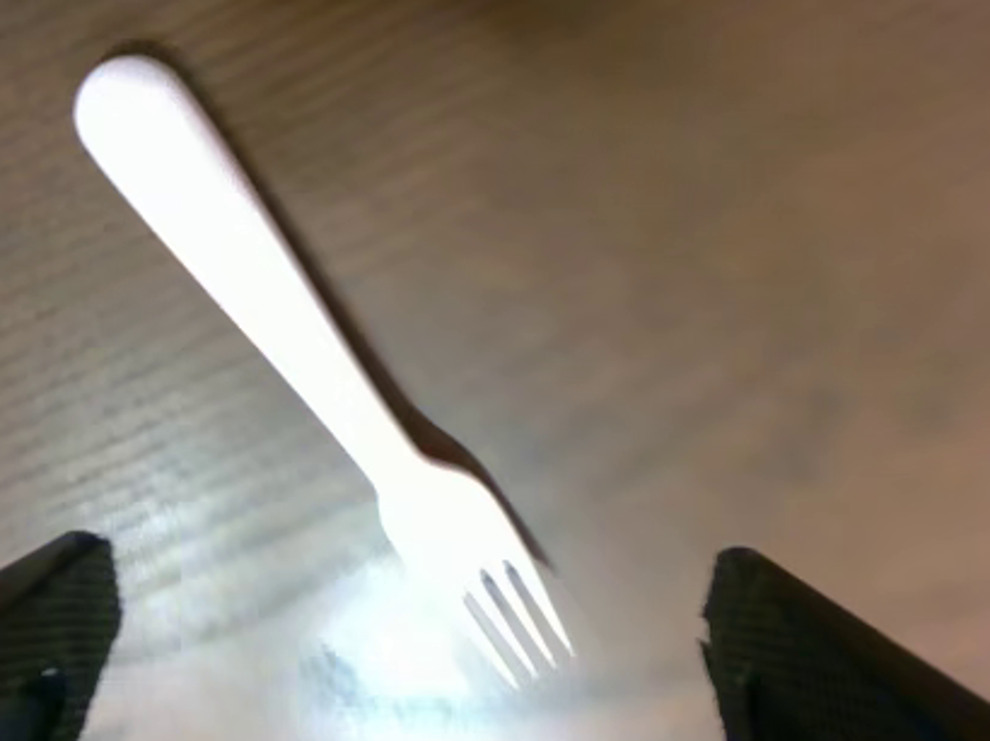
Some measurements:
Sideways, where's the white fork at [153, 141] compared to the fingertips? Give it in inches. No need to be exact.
Close to 2 inches left.
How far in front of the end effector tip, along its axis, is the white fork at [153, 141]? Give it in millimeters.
86 millimeters along the approach axis.
